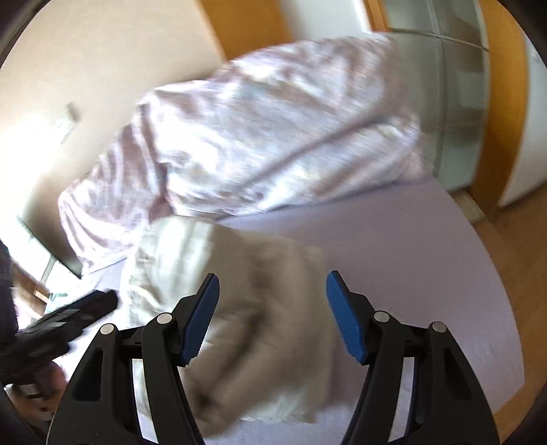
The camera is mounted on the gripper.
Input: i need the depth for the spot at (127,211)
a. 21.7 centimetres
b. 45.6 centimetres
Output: b. 45.6 centimetres
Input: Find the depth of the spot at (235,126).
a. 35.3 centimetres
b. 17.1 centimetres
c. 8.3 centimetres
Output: a. 35.3 centimetres
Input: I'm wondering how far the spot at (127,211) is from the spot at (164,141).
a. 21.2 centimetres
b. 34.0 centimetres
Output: a. 21.2 centimetres
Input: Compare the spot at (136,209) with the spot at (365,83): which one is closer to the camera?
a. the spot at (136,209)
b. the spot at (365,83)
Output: b. the spot at (365,83)
